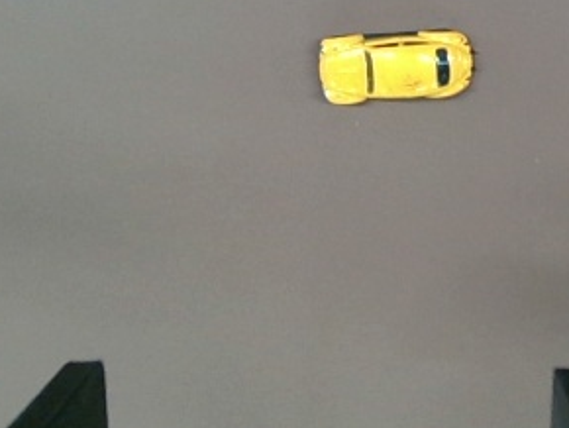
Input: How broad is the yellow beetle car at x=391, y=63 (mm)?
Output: Probably around 44 millimetres.
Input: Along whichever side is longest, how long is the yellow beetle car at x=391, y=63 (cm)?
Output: Probably 10.4 centimetres.
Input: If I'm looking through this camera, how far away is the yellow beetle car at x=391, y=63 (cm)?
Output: Approximately 51.3 centimetres.
